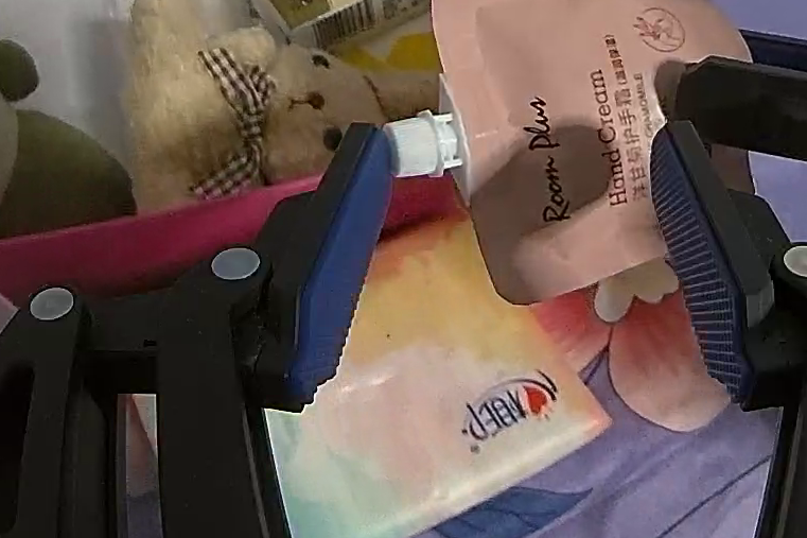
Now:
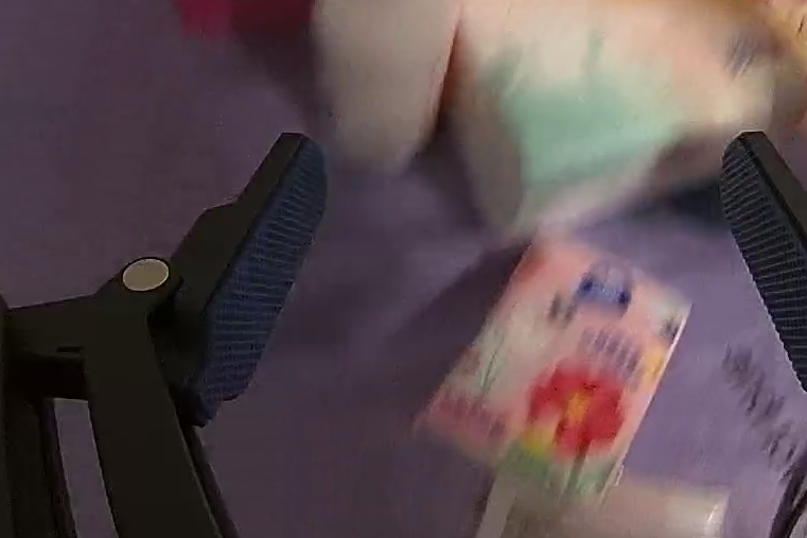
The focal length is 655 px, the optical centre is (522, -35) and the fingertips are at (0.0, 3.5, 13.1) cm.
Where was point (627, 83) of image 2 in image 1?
[336, 483]
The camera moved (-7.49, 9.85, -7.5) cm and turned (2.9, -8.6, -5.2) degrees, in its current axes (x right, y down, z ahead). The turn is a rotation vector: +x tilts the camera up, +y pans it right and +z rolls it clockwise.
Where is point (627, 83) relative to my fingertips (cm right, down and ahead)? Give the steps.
Same point in image 1: (336, 483)
Lens distortion: too large to triangulate
Depth ~ 19.8 cm
Right of the camera = (x - centre x) * depth / focal length = (627 - 522) * 19.8 / 655 = 3.2 cm
Down from the camera = (y - centre y) * depth / focal length = (83 - (-35)) * 19.8 / 655 = 3.6 cm
Offset = (right, down, depth) - fingertips = (3.2, 3.6, 19.8) - (0.0, 3.5, 13.1) = (3.2, 0.1, 6.7) cm
If I closed now, would that point be between the fingertips? no
